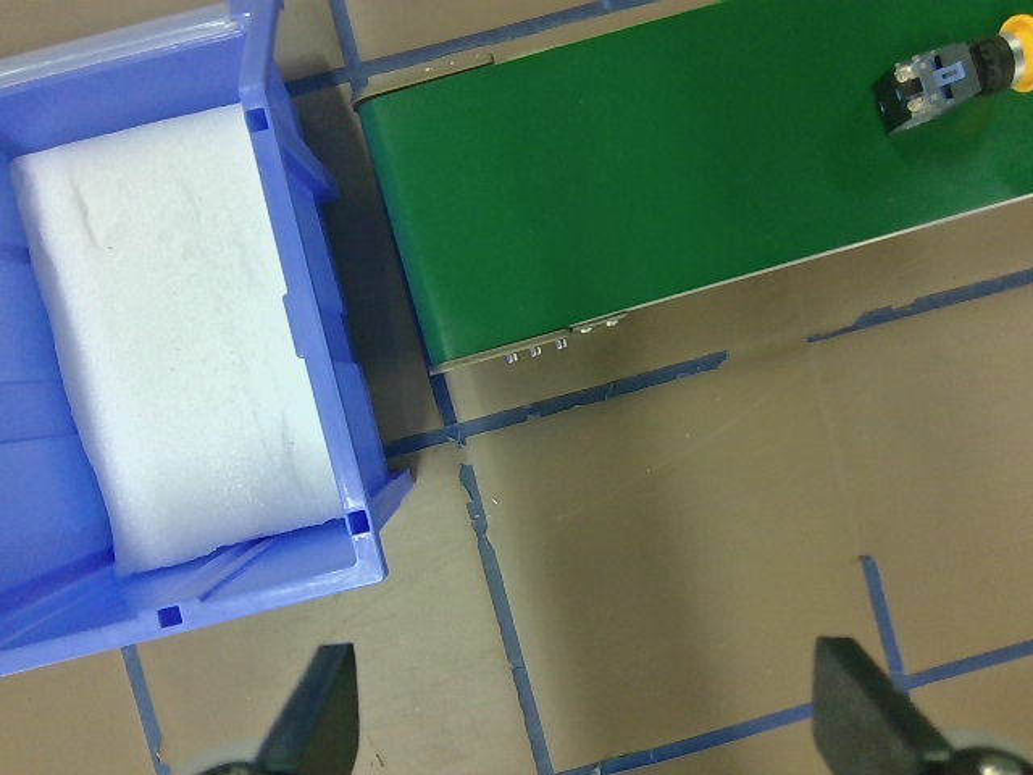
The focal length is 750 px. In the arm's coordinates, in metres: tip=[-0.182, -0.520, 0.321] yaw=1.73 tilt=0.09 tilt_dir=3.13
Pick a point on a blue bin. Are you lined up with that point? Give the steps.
Blue bin: pixel (66, 606)
Going straight down, the gripper lands at: (533, 470)
Offset right in the image ≈ -0.255 m
Offset up in the image ≈ -0.060 m
Image right, in the arm's axes = (cos(yaw), sin(yaw)) = (cos(1.73), sin(1.73)) = (-0.159, 0.987)
Image up, in the arm's axes = (-sin(yaw), cos(yaw)) = (-0.987, -0.159)
Move = offset right × image right + offset up × image up = -0.255 × (-0.159, 0.987) + (-0.060) × (-0.987, -0.159) = (0.100, -0.242) m
Target = tip + move = (-0.182, -0.520) + (0.100, -0.242) = (-0.082, -0.762) m
Distance to move = √(0.100² + (-0.242)²) = 0.262 m
Lined up (within 0.02 m)? 0.262 ≥ 0.02, so no
